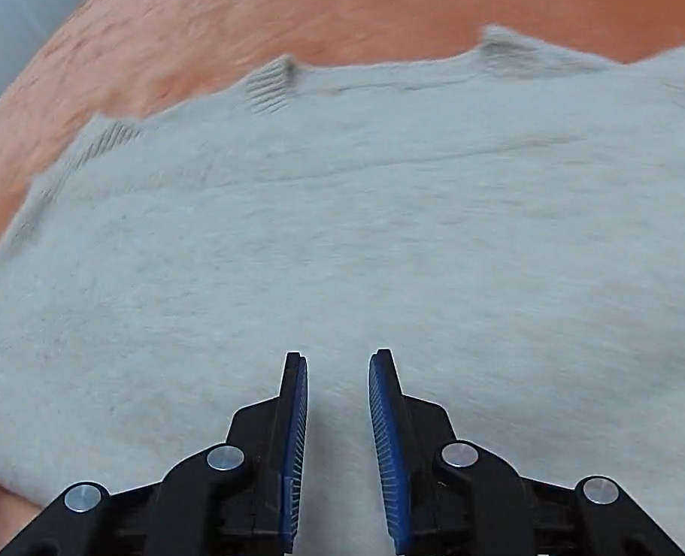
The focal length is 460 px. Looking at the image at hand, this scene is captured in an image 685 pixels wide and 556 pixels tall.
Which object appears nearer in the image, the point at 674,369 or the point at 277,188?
the point at 674,369

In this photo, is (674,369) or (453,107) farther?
(453,107)

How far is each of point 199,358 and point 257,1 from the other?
378mm

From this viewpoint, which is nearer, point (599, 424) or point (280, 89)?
point (599, 424)

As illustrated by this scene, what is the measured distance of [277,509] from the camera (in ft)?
0.240

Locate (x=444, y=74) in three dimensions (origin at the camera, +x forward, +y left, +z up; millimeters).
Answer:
(252, -61, 120)

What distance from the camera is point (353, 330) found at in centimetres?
17.8

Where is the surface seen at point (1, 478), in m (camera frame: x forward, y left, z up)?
(0.187, 0.184, -0.113)

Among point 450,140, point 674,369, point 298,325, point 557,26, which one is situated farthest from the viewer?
point 557,26

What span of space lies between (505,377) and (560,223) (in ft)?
0.233

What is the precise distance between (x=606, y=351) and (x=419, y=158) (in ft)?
0.402

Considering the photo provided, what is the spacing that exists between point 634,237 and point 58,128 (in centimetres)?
47.7

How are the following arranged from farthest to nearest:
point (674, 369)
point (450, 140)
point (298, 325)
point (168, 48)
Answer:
point (168, 48) > point (450, 140) > point (298, 325) > point (674, 369)

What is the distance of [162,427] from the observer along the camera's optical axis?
177mm

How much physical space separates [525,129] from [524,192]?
4.1cm

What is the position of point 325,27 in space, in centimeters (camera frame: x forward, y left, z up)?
(33.2, 1.2, 19.8)

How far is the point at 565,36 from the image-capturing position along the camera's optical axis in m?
0.257

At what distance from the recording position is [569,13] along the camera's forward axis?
271mm

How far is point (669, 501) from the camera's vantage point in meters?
0.114

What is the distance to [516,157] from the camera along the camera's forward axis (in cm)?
20.1

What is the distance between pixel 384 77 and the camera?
0.868 ft

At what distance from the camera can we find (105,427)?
18.4 centimetres
